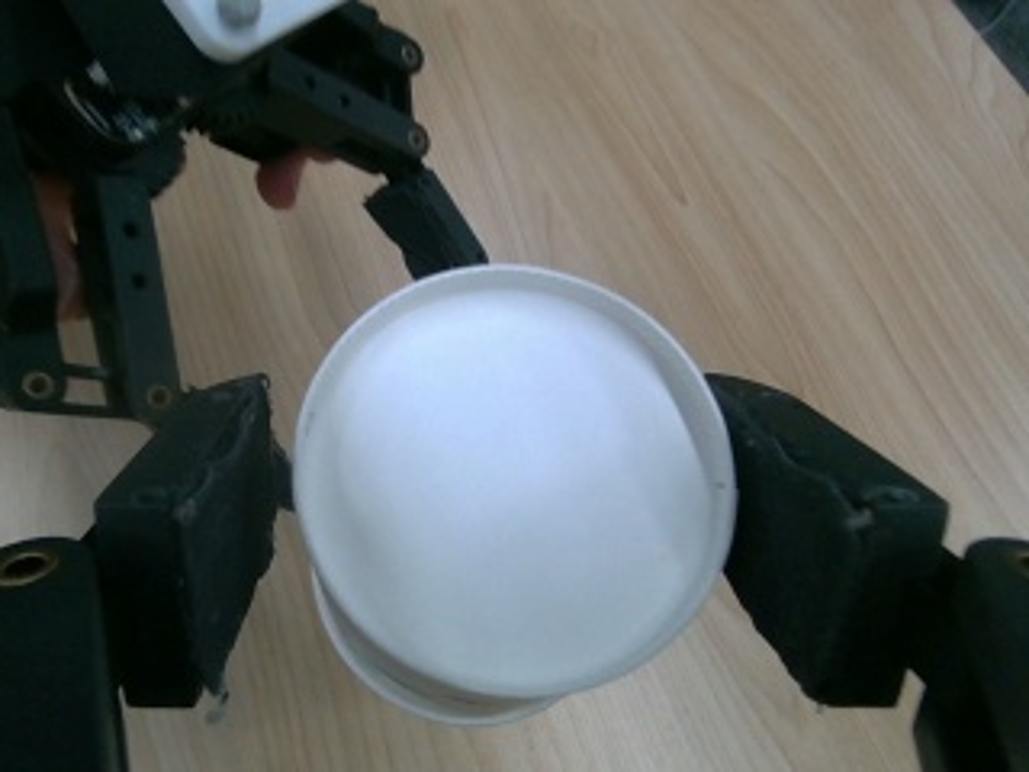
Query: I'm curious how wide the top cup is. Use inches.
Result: 2.3
